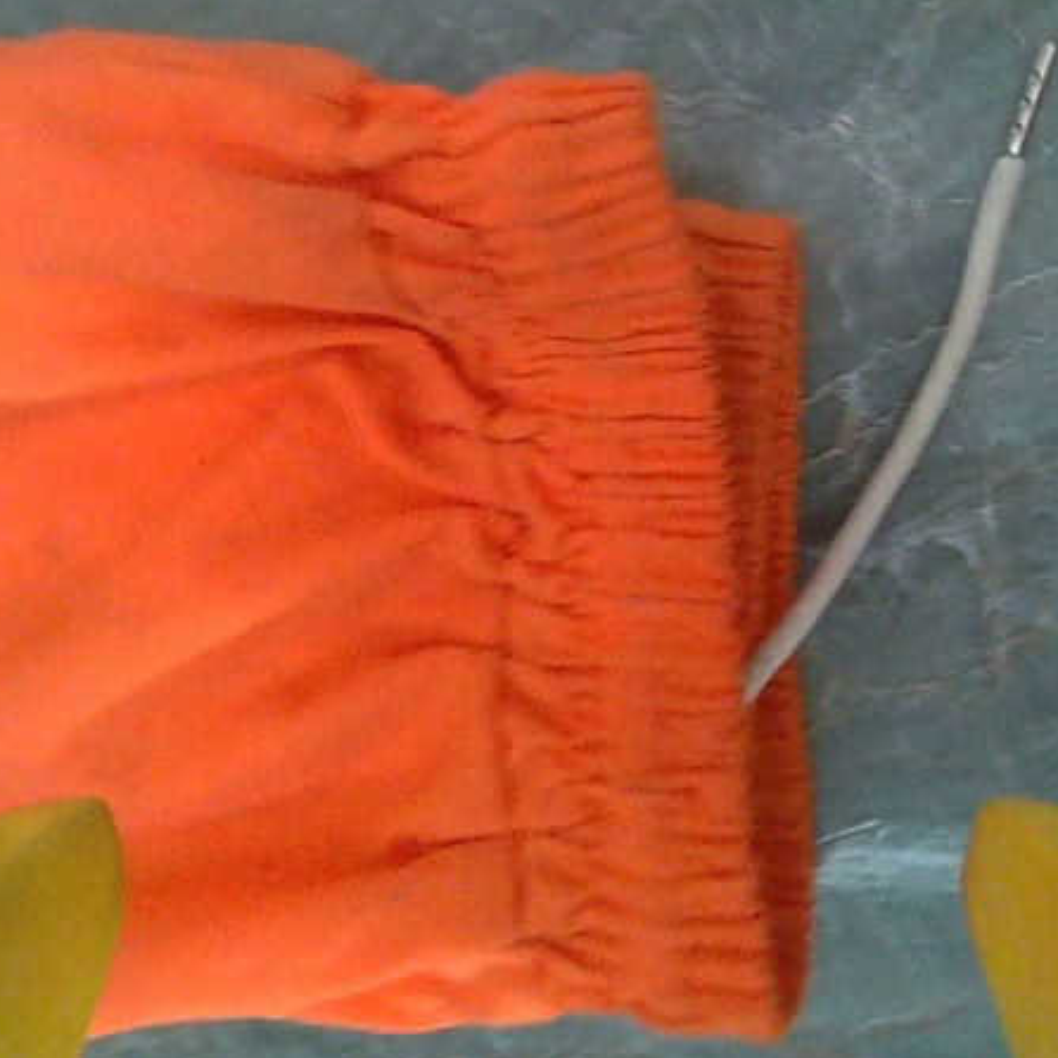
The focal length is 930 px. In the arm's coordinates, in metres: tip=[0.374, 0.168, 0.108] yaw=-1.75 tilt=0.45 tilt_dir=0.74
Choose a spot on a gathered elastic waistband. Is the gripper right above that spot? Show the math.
Gathered elastic waistband: pixel (603, 648)
Spot straight below the gripper: (672, 656)
Error right in the image ≈ -0.011 m
Error up in the image ≈ 0.000 m
Image right, in the arm's axes = (cos(yaw), sin(yaw)) = (cos(-1.75), sin(-1.75)) = (-0.178, -0.984)
Image up, in the arm's axes = (-sin(yaw), cos(yaw)) = (0.984, -0.178)
Move = error right × image right + error up × image up = -0.011 × (-0.178, -0.984) + 0.000 × (0.984, -0.178) = (0.002, 0.011) m
New position = tip + move = (0.374, 0.168) + (0.002, 0.011) = (0.376, 0.179) m
Length of the move = √(0.002² + 0.011²) = 0.011 m
Lined up (within 0.02 m)? 0.011 < 0.02, so yes
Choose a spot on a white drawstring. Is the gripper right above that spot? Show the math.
White drawstring: pixel (926, 413)
Spot straight below the gripper: (672, 656)
Error right in the image ≈ 0.036 m
Error up in the image ≈ 0.035 m
Image right, in the arm's axes = (cos(yaw), sin(yaw)) = (cos(-1.75), sin(-1.75)) = (-0.178, -0.984)
Image up, in the arm's axes = (-sin(yaw), cos(yaw)) = (0.984, -0.178)
Move = error right × image right + error up × image up = 0.036 × (-0.178, -0.984) + 0.035 × (0.984, -0.178) = (0.028, -0.042) m
New position = tip + move = (0.374, 0.168) + (0.028, -0.042) = (0.402, 0.126) m
Length of the move = √(0.028² + (-0.042)²) = 0.050 m
Lined up (within 0.02 m)? 0.050 ≥ 0.02, so no
